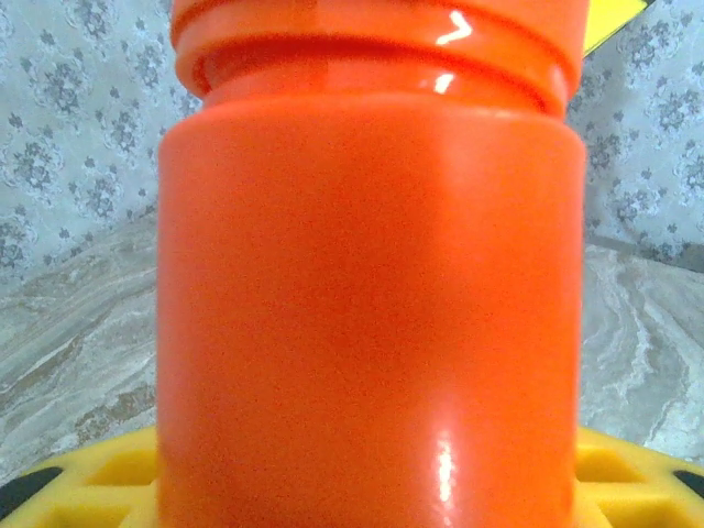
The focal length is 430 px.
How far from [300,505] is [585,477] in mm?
47

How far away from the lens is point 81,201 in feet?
1.647

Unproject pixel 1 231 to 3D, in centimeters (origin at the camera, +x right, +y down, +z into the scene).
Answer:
(-36.0, -3.4, 43.1)

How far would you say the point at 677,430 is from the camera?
346 millimetres

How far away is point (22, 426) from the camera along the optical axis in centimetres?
31.9

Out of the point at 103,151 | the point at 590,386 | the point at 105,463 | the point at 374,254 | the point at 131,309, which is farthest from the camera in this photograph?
the point at 103,151

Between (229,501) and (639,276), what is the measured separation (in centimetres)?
58.3

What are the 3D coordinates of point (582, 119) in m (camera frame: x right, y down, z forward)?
(0.294, -0.190, 0.559)

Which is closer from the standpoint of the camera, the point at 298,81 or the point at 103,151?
the point at 298,81

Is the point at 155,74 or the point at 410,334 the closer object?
the point at 410,334

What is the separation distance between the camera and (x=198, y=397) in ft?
0.164

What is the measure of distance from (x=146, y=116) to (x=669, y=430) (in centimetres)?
65.1

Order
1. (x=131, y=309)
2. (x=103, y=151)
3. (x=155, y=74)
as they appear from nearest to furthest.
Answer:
(x=131, y=309) → (x=103, y=151) → (x=155, y=74)

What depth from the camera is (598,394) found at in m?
0.371

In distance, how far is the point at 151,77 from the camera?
542mm

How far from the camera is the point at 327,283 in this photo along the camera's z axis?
0.044 m

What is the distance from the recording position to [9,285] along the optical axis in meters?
0.446

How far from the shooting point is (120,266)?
47.5 cm

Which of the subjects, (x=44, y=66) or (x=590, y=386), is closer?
(x=590, y=386)

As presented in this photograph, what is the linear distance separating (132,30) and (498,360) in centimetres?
60.5

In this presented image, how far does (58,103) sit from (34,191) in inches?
3.77

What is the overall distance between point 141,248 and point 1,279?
0.444ft

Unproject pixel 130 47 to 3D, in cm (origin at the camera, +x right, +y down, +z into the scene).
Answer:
(-26.9, -25.7, 50.6)
